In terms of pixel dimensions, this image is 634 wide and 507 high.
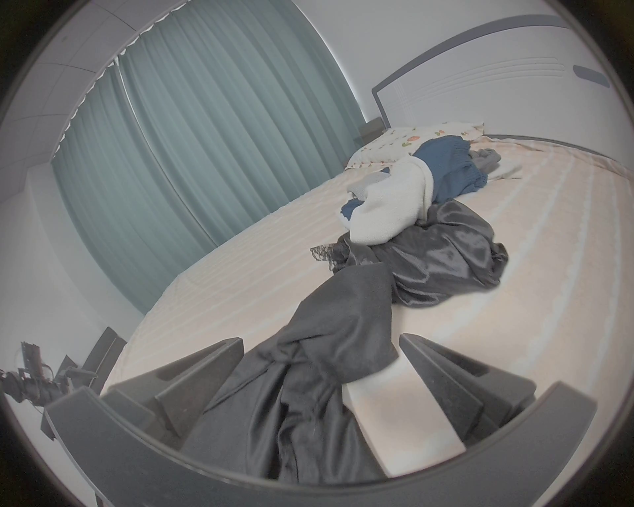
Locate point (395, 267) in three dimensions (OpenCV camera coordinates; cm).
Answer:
(9.2, 1.7, 18.9)

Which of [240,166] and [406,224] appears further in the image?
[240,166]

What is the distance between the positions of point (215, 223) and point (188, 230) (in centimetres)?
29.1

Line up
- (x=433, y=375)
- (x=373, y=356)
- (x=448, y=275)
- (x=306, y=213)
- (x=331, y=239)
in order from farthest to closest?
(x=306, y=213)
(x=331, y=239)
(x=448, y=275)
(x=373, y=356)
(x=433, y=375)

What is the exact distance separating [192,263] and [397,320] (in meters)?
1.87

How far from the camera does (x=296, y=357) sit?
15.4cm

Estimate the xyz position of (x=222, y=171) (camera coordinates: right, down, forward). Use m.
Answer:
(-0.770, -0.672, 1.208)

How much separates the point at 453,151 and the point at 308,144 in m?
1.27

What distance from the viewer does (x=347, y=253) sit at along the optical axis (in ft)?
0.75

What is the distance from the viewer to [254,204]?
1.38m

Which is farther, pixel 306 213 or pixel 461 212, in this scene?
pixel 306 213

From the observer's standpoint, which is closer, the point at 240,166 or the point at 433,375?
the point at 433,375

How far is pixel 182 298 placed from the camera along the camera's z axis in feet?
2.01

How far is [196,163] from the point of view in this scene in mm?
1127

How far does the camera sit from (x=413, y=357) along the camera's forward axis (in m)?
0.07

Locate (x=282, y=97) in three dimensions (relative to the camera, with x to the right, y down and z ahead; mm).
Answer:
(-264, -1230, 1041)

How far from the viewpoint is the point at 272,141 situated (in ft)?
3.90

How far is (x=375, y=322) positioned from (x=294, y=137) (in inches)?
58.23

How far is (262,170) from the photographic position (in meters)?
1.28

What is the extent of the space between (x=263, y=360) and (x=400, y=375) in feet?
0.52

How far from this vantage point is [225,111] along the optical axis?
3.275ft

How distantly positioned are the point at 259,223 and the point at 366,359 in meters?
1.01

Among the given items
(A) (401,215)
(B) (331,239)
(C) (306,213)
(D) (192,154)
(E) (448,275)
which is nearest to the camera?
(E) (448,275)
